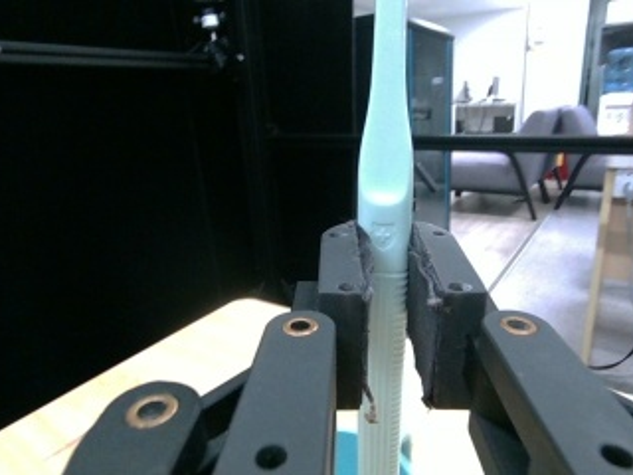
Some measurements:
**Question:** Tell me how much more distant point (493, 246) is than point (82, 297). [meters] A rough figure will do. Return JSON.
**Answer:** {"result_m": 1.4}

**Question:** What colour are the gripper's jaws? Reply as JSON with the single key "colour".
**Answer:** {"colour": "black"}

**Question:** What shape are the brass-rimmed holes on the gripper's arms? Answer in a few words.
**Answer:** Round

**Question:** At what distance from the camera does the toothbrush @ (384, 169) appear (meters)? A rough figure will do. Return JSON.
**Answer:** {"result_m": 0.1}

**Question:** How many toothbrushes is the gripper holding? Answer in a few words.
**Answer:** Just one

